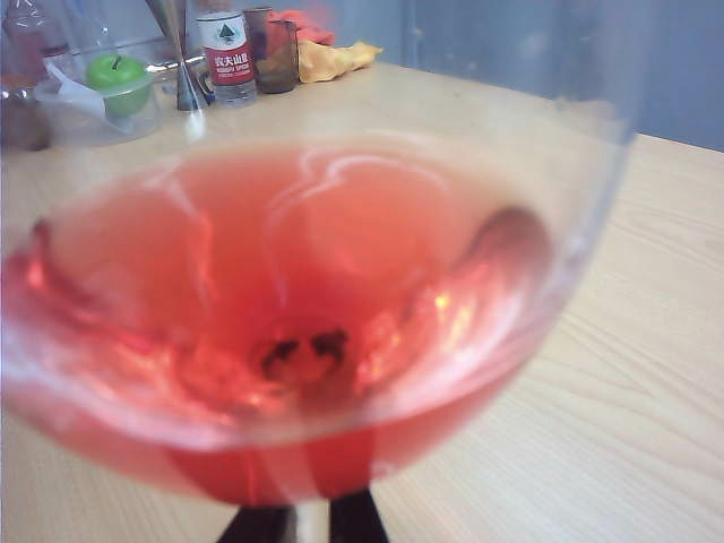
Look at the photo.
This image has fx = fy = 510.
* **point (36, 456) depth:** 0.283 metres
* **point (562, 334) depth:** 0.326 metres
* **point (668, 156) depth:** 0.536 metres
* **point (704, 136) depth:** 0.678 metres
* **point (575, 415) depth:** 0.273 metres
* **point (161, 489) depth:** 0.258 metres
